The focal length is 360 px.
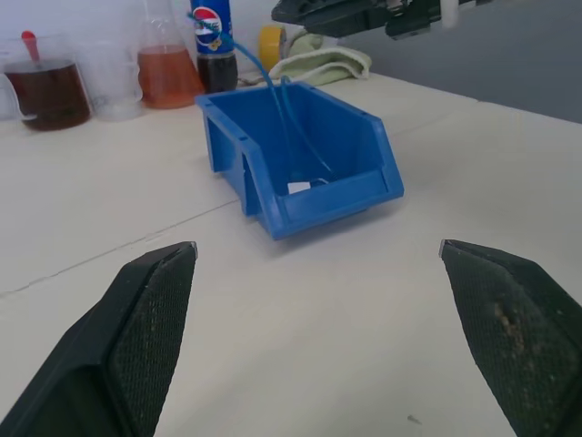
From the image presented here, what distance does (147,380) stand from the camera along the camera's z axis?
69 millimetres

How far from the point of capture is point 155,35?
0.55m

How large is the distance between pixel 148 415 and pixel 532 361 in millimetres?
73

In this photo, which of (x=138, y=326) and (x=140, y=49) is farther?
(x=140, y=49)

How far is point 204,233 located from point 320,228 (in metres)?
0.10

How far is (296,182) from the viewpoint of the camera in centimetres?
36.7

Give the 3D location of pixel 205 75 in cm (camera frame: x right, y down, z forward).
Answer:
(-14.5, -25.3, 62.7)

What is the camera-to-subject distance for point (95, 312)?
2.54 inches

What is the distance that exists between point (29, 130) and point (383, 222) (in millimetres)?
524

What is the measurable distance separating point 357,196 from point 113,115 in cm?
44.1

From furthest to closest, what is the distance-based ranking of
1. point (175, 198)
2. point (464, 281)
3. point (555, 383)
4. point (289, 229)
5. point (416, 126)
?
1. point (416, 126)
2. point (175, 198)
3. point (289, 229)
4. point (464, 281)
5. point (555, 383)

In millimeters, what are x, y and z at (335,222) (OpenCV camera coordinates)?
(39, 2, 313)

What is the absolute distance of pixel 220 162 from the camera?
1.159ft

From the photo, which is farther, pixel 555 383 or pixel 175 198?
pixel 175 198

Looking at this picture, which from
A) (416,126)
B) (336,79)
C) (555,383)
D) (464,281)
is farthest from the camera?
(336,79)

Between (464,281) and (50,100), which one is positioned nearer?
(464,281)

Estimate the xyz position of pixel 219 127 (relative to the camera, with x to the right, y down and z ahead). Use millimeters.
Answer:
(-56, -75, 292)

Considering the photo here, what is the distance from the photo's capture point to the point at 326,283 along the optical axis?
0.25 metres

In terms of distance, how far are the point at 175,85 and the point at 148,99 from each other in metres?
0.05

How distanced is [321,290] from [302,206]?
0.212ft

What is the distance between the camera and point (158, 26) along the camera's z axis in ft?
1.80

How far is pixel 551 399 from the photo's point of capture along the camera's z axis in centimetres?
6.1

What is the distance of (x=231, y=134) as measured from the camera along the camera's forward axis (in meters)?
0.27
